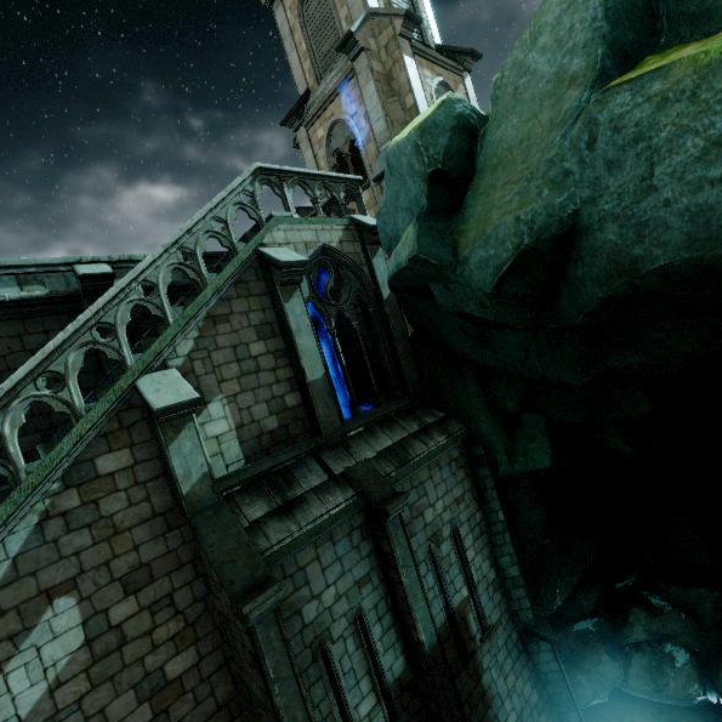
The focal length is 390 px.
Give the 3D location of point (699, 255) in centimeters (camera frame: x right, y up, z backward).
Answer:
(300, 93, -338)

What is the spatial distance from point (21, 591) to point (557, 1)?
10374 millimetres

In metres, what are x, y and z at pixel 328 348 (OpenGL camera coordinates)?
(-1.09, 0.39, -13.21)

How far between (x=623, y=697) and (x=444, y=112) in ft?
74.1

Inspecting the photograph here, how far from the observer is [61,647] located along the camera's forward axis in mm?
5749

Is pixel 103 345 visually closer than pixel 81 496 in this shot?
No

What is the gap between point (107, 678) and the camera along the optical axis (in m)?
5.99

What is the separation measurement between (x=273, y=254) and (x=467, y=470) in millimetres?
7720

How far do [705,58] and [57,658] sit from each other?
10.2 m

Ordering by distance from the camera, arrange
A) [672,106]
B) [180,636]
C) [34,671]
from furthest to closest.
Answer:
[180,636], [34,671], [672,106]

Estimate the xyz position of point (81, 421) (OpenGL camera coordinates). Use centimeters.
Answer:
(-443, -97, -628)

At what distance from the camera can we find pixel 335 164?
1660 cm

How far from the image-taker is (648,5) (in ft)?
13.4

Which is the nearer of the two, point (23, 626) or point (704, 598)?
point (23, 626)

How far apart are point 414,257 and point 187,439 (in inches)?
201

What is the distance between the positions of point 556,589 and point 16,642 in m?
15.8

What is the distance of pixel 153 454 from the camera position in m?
6.99

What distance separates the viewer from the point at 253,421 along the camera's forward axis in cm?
826

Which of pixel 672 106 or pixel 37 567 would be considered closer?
pixel 672 106

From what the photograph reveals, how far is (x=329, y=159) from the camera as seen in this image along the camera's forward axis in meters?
16.8

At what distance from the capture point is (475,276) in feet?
19.8

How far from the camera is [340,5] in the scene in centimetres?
1551

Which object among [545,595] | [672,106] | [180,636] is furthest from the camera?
[545,595]
